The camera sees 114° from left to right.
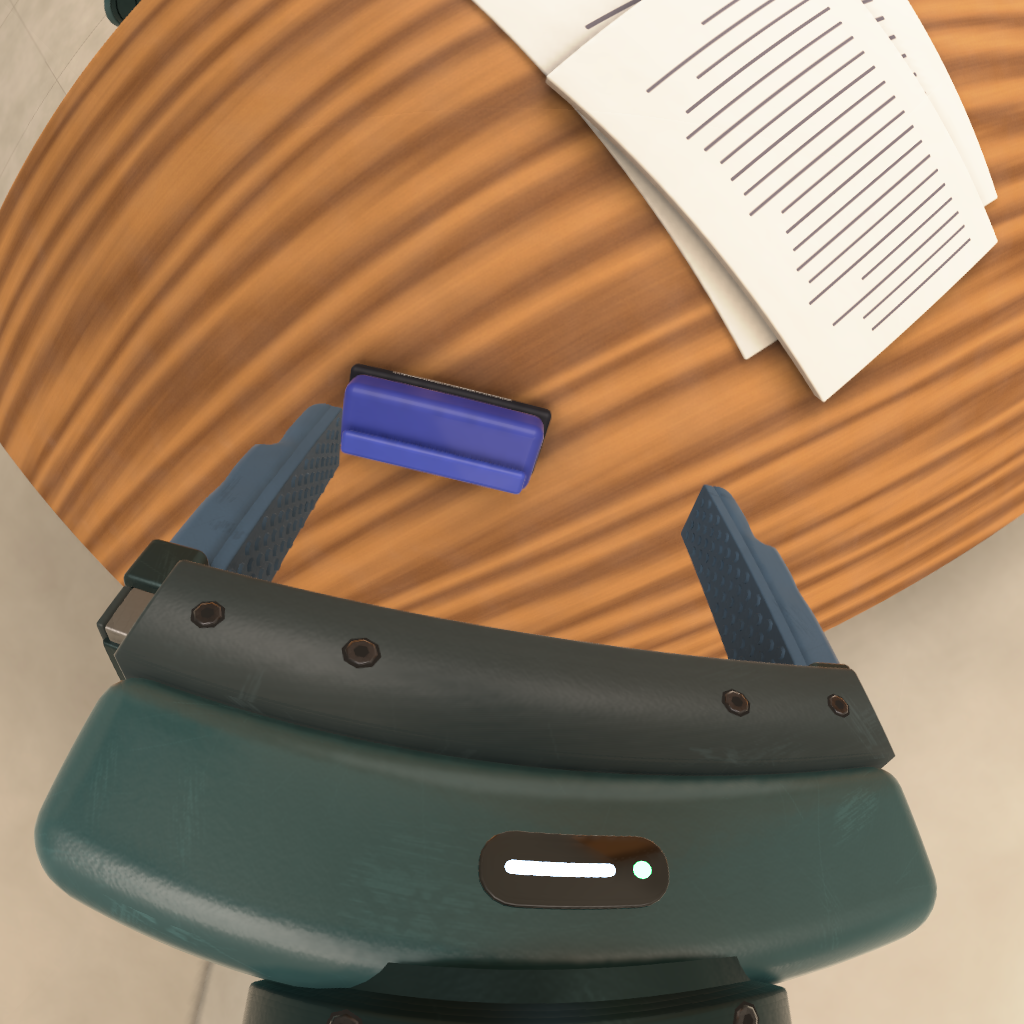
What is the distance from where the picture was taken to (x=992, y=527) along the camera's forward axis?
16.39 inches

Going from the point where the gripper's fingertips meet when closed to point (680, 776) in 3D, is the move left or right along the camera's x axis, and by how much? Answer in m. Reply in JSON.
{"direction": "right", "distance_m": 0.017}

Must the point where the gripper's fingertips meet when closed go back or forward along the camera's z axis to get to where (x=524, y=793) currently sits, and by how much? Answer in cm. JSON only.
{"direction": "back", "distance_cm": 10.5}

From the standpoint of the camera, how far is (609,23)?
0.701ft

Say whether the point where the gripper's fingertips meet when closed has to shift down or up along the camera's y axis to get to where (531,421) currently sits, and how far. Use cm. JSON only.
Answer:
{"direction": "up", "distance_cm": 5.0}

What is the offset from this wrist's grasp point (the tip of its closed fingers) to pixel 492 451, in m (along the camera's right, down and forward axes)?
(-0.017, -0.029, 0.194)

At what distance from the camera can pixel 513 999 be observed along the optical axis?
0.088 ft

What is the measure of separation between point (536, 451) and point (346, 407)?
133mm

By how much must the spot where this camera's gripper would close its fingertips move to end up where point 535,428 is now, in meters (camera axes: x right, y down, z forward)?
(0.012, -0.044, 0.188)

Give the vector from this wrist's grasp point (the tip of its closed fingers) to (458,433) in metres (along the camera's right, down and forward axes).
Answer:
(-0.039, -0.041, 0.187)

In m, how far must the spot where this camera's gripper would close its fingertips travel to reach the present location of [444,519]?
0.284

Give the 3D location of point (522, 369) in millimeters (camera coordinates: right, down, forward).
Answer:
(7, -101, 356)

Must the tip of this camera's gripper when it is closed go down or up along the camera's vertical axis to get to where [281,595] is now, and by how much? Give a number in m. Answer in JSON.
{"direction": "down", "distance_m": 0.023}

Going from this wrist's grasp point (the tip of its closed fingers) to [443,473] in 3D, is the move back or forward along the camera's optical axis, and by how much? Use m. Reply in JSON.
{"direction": "forward", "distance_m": 0.195}

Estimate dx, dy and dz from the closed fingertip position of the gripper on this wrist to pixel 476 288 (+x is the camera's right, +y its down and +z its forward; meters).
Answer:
(-0.027, -0.139, 0.172)

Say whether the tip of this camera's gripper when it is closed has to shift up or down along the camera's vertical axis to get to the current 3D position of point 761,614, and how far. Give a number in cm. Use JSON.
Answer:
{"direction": "down", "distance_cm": 3.5}

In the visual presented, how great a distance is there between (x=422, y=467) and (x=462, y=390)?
0.063 m

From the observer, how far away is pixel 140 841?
0.031 meters

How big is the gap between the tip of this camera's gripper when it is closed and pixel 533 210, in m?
0.231

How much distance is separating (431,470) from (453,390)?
0.196 feet
